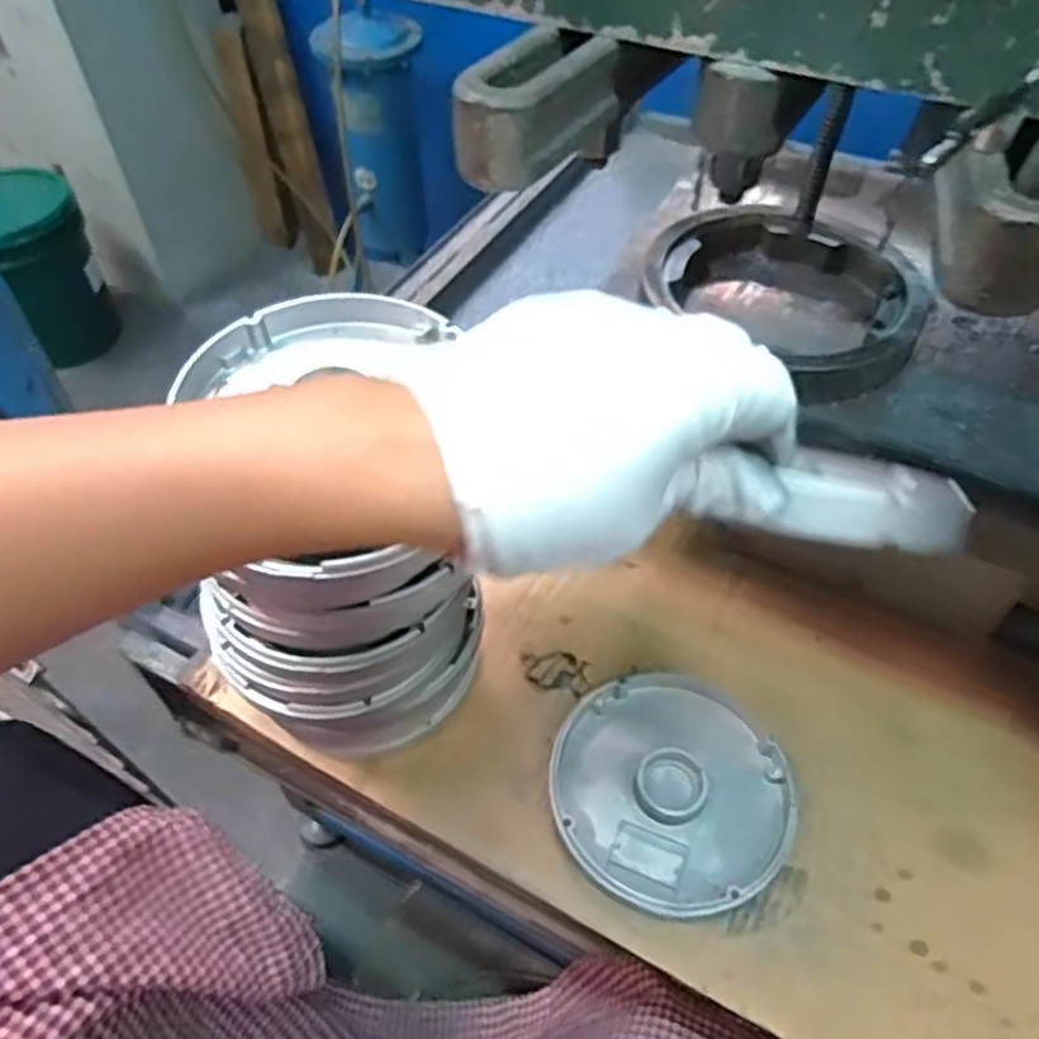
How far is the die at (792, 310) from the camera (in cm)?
50.5
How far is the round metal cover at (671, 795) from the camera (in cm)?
48.3
